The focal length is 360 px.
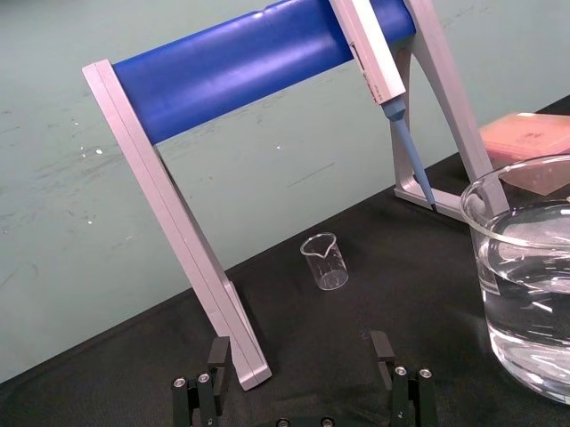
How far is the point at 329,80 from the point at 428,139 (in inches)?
11.53

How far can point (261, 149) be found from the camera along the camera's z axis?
70.9 centimetres

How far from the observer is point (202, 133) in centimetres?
65.6

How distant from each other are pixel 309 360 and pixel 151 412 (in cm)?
14.9

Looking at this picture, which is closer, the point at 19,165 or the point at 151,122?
the point at 151,122

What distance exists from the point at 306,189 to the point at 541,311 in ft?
2.021

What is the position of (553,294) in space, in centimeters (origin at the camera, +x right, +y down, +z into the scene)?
(12.5, 3.8, 16.5)

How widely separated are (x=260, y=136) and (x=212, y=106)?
43.9 centimetres

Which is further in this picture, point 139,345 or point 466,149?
point 139,345

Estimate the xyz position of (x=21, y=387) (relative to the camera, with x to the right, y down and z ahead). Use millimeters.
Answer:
(-306, 200, 403)

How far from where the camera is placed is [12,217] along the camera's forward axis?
2.041 feet

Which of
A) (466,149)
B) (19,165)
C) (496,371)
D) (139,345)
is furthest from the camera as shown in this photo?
(19,165)

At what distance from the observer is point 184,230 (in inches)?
10.83

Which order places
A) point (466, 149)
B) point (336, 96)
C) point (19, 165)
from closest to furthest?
point (466, 149) < point (19, 165) < point (336, 96)

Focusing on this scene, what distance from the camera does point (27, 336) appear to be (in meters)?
0.734

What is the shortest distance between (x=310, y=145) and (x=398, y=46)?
1.408 ft

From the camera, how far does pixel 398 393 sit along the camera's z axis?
0.473 feet

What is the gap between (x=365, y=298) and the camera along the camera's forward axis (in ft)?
1.088

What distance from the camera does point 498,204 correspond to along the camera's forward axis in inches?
8.34

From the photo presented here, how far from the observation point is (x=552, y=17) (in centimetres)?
79.7

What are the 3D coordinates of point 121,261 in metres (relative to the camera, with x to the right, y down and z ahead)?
(-0.343, 0.098, 0.725)

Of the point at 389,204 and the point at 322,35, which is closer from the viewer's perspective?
the point at 322,35

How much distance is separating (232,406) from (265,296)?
4.87 inches
